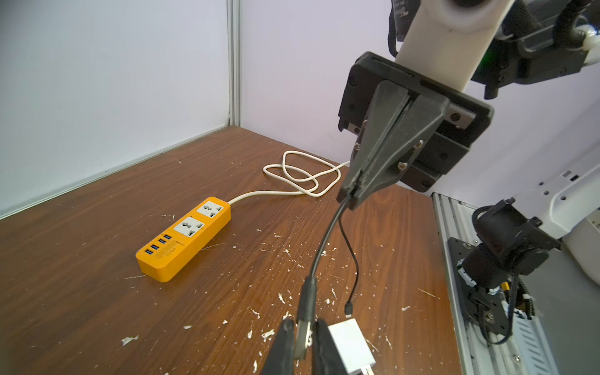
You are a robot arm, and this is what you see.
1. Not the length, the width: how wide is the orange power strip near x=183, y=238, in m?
0.06 m
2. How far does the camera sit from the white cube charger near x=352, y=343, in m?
0.26 m
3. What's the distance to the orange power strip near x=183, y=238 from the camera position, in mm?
323 mm
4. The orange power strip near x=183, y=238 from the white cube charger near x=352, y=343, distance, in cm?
27 cm
